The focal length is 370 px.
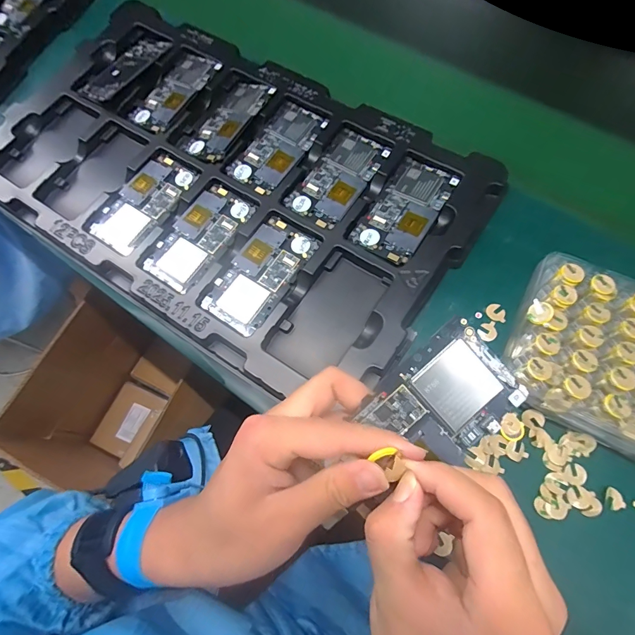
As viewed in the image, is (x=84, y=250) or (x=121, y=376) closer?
(x=84, y=250)

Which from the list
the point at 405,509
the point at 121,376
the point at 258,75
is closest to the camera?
the point at 405,509

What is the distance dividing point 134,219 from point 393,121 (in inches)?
12.44

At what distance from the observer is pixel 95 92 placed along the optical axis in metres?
0.504

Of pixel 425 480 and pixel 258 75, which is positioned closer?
pixel 425 480

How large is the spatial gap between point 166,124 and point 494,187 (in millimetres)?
392

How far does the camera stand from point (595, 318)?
1.077 ft

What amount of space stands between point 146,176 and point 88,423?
0.677 metres

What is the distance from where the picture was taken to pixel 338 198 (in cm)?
41.4

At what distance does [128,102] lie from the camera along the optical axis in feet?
1.588

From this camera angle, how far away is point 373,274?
0.378 metres

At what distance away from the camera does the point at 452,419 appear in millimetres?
220

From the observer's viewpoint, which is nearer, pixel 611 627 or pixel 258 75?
pixel 611 627

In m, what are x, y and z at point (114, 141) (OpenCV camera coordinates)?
(-0.258, -0.223, 0.489)

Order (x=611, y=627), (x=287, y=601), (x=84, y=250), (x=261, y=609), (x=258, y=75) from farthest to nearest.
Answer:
(x=258, y=75)
(x=84, y=250)
(x=287, y=601)
(x=261, y=609)
(x=611, y=627)

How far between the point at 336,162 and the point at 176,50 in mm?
275

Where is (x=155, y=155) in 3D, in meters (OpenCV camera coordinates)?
(-0.192, -0.190, 0.453)

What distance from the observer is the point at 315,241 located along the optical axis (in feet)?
1.302

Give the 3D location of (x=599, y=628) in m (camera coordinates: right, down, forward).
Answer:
(0.214, 0.235, 0.266)

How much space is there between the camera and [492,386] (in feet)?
0.724

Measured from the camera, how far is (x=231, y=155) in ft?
1.461

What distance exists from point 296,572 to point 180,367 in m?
0.775

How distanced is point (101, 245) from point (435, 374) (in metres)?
0.375
